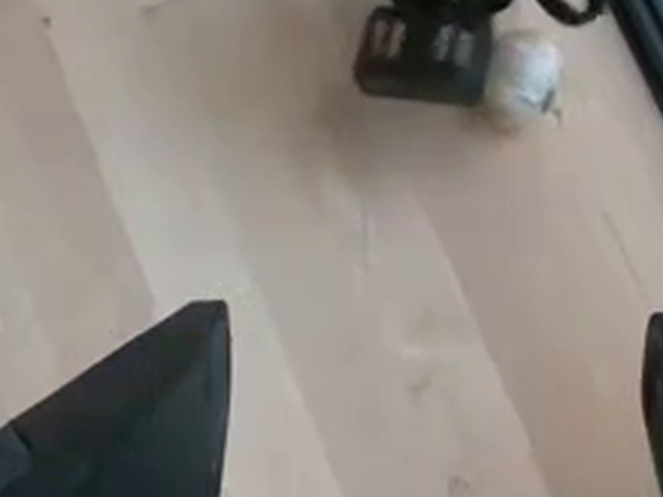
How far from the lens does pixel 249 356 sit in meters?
0.45

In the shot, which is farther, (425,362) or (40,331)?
(425,362)

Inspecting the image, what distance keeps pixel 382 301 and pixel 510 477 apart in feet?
0.34

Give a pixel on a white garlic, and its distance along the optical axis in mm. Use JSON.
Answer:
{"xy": [525, 77], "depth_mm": 504}

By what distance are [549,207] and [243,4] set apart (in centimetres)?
19.0

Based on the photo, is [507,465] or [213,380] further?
[507,465]

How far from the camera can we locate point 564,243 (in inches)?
20.05

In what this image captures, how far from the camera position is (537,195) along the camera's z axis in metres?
0.51

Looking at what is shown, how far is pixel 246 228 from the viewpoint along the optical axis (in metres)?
0.46

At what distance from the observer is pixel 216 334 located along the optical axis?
9.7 cm

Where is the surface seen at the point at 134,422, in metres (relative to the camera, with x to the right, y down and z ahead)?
(-0.015, 0.013, 0.075)

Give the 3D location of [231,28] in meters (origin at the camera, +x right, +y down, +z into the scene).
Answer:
(-0.050, -0.110, 0.483)

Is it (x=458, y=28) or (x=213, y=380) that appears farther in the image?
(x=458, y=28)

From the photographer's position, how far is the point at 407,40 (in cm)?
40.1

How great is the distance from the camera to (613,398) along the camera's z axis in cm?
49.8

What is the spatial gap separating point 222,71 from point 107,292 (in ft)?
0.40

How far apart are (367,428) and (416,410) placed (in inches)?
1.00

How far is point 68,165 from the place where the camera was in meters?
0.45
